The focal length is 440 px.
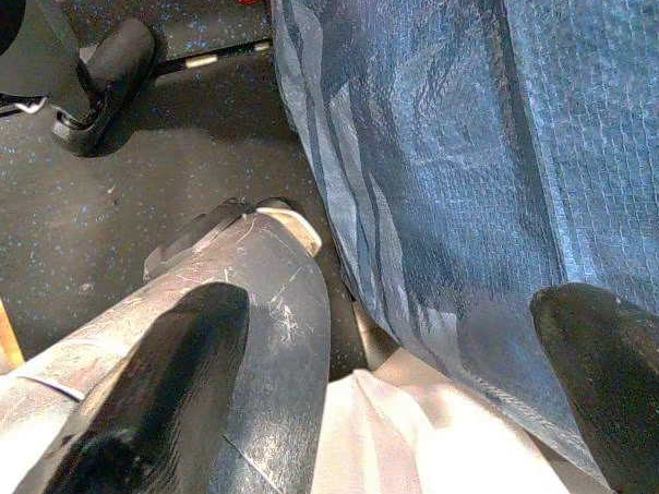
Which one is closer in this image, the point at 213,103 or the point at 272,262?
the point at 272,262

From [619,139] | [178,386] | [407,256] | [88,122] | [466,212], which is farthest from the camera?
[88,122]

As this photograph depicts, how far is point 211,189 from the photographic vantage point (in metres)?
0.62

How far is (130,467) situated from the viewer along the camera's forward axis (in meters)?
0.06

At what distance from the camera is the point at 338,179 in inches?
12.68

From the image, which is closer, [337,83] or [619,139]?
[619,139]

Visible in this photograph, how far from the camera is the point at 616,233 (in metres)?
0.11

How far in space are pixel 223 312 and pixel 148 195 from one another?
23.08 inches

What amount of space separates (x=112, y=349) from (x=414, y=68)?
145 mm

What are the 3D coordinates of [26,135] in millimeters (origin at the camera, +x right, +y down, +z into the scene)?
(-411, -151, 595)

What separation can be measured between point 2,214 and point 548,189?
28.08 inches

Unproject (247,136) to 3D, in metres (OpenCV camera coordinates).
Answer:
(-0.114, -0.153, 0.609)

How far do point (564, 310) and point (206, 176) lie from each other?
1.912ft

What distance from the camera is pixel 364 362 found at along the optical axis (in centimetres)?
68.1

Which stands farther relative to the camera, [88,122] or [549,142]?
[88,122]

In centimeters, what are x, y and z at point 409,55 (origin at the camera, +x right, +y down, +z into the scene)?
(3.2, -7.6, 17.3)

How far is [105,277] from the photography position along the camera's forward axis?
2.091ft

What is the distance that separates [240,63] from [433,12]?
48.6 centimetres

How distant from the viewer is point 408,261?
0.784 ft

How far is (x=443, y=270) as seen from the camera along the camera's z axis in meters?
0.20

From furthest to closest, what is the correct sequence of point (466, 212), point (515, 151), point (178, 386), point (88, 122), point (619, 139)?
point (88, 122)
point (466, 212)
point (515, 151)
point (619, 139)
point (178, 386)

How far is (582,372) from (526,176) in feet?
0.23

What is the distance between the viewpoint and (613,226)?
112 millimetres
